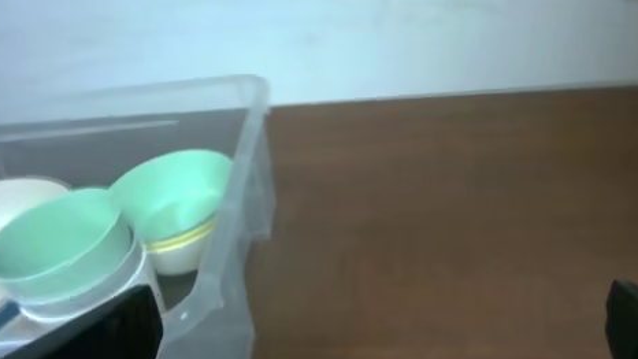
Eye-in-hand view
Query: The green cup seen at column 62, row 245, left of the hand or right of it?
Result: left
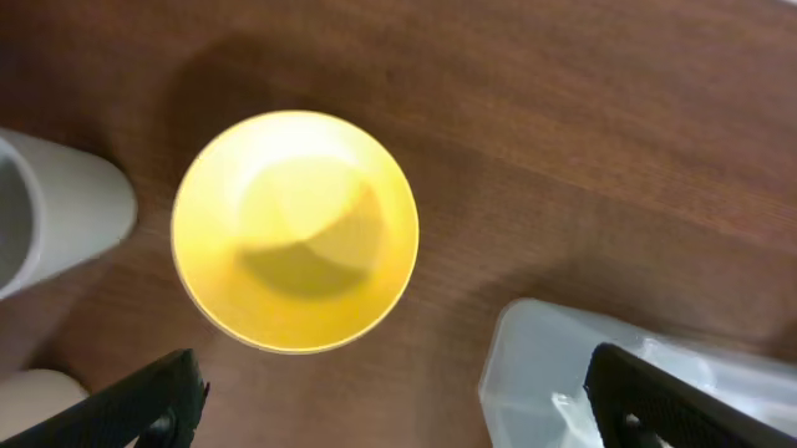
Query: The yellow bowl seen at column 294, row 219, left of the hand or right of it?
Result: left
